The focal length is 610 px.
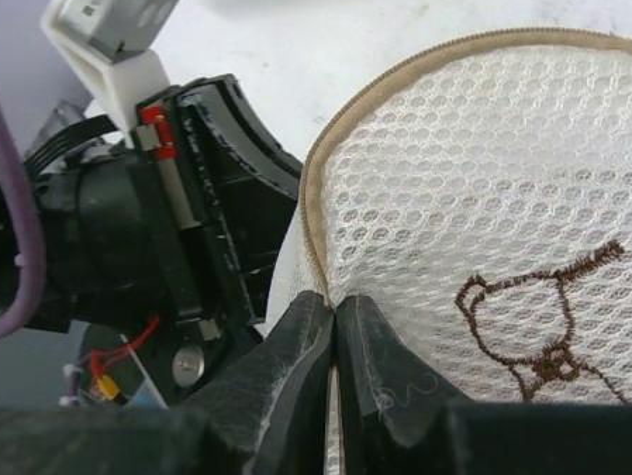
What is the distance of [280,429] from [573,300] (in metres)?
0.07

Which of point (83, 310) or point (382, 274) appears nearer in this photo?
point (382, 274)

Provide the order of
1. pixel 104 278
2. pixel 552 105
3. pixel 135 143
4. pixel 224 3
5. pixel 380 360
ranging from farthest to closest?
pixel 224 3, pixel 104 278, pixel 135 143, pixel 552 105, pixel 380 360

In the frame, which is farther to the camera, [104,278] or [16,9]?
[16,9]

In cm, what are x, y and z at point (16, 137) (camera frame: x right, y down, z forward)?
(-31.7, -10.6, 66.1)

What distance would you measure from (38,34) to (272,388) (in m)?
0.63

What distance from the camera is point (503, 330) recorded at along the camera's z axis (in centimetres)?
12.3

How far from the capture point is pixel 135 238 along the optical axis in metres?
0.25

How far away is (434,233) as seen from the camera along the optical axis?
0.419 feet

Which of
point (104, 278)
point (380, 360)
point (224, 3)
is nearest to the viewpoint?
point (380, 360)

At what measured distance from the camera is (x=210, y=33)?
551 millimetres

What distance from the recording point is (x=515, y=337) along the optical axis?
0.399ft

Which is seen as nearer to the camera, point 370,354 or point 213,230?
point 370,354

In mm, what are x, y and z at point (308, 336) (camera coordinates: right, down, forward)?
(-1, 18, 115)

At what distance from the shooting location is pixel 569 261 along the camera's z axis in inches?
4.62

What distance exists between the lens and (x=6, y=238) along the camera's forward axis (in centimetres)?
23.8

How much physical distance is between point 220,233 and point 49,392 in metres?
0.38

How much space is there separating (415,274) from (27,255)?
0.549 feet

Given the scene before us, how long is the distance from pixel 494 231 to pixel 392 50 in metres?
0.32

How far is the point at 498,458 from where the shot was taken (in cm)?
3.2

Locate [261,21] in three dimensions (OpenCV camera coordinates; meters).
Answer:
(-0.045, -0.181, 0.513)

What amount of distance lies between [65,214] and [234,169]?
7.3 centimetres

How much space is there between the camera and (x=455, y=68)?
0.432 feet
